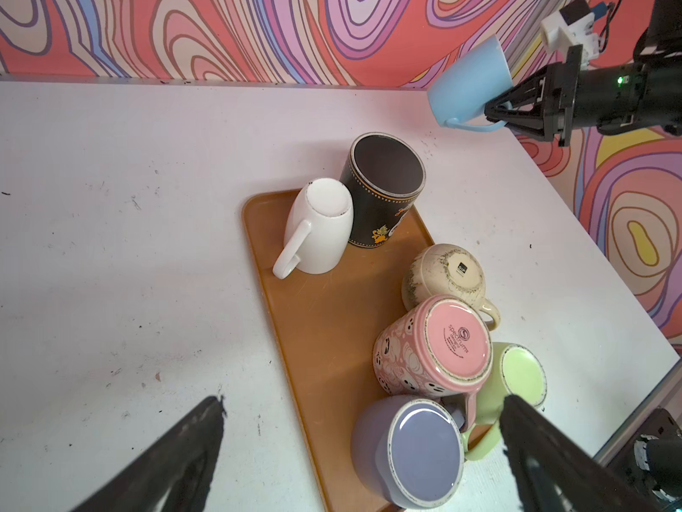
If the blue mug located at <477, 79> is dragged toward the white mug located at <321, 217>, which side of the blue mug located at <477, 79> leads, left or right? Left.
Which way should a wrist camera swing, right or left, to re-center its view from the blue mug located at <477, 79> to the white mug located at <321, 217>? Left.
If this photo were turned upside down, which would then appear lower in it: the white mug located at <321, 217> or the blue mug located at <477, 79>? The blue mug.
